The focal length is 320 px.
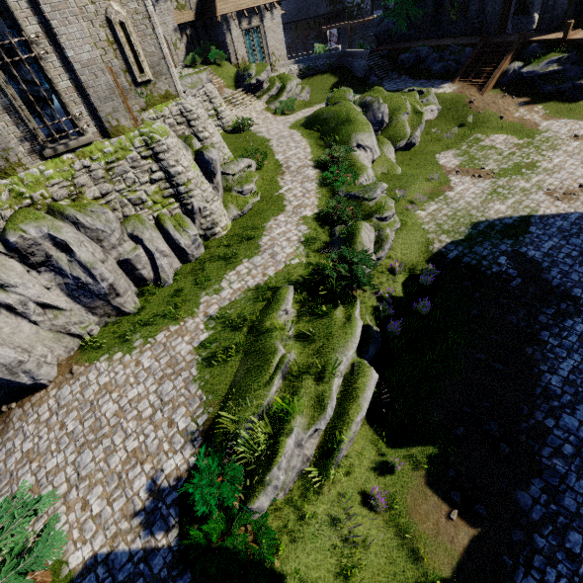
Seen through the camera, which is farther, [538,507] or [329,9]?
[329,9]

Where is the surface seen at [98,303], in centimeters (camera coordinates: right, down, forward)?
(-708, 44, 1155)

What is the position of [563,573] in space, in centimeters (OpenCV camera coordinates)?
(606, 627, 725)

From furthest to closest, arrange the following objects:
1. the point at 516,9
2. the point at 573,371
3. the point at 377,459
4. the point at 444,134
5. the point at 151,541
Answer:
the point at 516,9, the point at 444,134, the point at 573,371, the point at 377,459, the point at 151,541

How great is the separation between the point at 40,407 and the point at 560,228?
880 inches

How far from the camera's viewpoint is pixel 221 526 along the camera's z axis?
7272 millimetres

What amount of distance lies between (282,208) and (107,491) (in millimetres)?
13104

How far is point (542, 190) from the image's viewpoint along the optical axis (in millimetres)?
16953

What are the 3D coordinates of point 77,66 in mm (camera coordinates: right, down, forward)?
(-7230, -7605, 10434)

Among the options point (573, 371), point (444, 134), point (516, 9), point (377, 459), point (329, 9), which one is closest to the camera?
point (377, 459)

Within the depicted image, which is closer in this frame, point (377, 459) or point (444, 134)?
point (377, 459)

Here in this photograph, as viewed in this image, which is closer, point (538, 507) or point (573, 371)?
point (538, 507)

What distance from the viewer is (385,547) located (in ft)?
26.4

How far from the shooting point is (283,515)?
7.87m

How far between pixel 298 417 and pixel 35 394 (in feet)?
31.4

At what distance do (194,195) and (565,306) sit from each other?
1556 cm

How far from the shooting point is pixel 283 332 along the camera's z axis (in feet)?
33.0

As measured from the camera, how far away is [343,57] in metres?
34.3

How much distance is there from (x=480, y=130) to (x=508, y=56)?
7911 mm

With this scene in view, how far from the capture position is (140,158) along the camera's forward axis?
12556mm

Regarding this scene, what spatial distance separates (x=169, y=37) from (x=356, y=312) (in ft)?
108

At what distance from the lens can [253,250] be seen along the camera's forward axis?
1405 centimetres

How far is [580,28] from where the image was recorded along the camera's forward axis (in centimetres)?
2441
